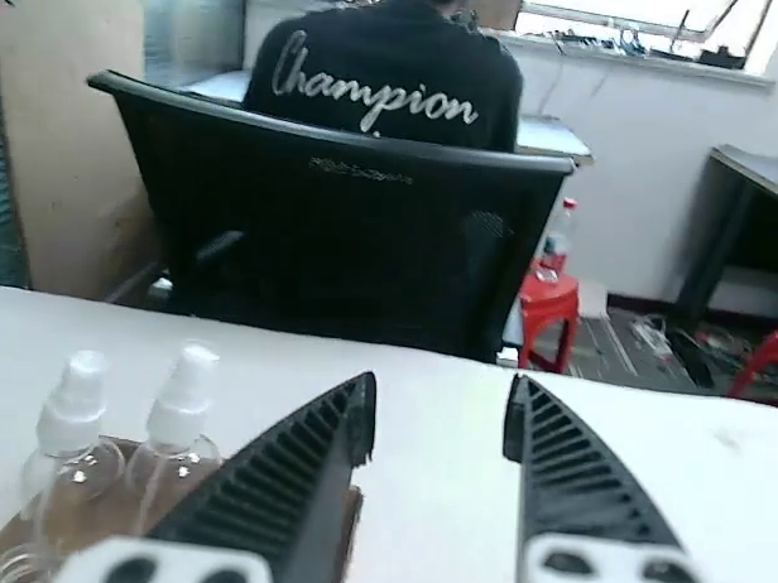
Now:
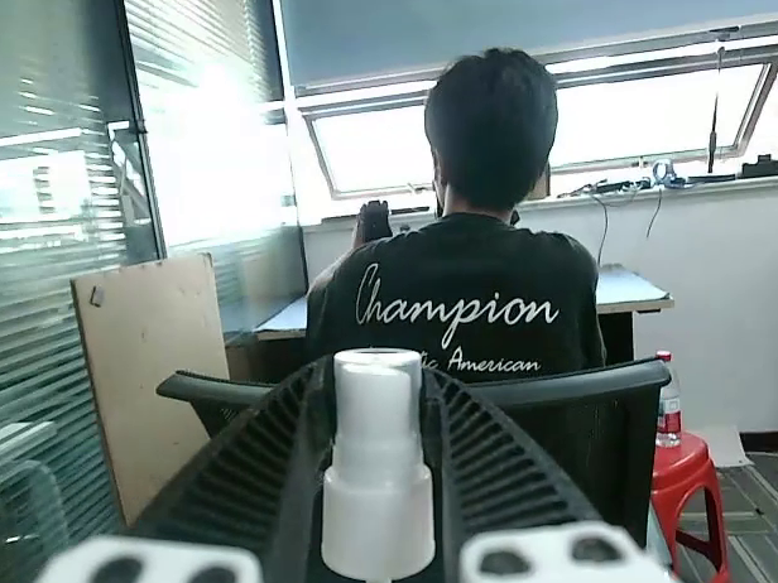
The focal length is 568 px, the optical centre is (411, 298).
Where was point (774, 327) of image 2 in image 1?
[670, 212]
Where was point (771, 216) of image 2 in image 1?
[707, 107]
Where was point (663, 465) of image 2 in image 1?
[536, 293]
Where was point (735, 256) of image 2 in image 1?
[662, 138]
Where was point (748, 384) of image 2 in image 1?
[629, 257]
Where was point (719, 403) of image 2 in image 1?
[600, 268]
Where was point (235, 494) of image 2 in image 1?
on the gripper
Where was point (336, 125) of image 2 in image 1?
out of view
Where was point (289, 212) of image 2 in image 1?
out of view
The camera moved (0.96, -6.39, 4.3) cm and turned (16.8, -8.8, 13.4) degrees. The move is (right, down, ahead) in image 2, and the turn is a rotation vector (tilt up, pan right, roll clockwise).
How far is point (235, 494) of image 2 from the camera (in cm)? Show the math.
Match in image 1: it moves with the camera, so can't triangulate
Depth ≈ 9.3 cm
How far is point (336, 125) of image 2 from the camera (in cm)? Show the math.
Match in image 1: out of view, so can't triangulate
Depth ≈ 225.6 cm
